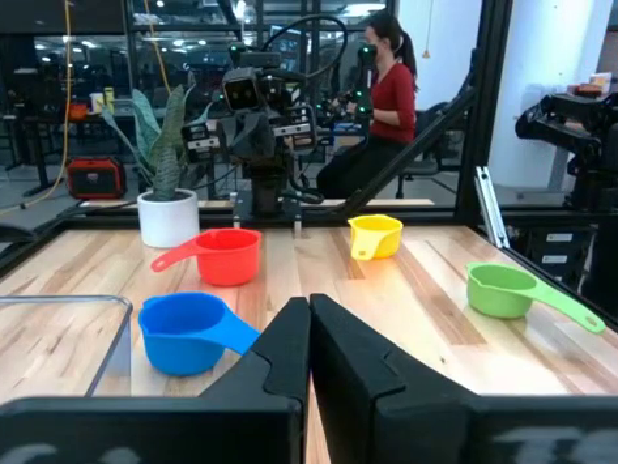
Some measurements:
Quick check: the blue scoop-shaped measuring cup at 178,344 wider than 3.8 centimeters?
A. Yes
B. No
A.
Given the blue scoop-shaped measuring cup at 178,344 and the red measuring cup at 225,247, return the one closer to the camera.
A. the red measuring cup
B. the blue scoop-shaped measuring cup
B.
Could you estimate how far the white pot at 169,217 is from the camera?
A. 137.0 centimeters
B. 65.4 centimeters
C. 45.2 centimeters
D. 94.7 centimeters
B.
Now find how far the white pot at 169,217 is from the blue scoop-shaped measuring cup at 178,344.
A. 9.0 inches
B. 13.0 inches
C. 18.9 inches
B.
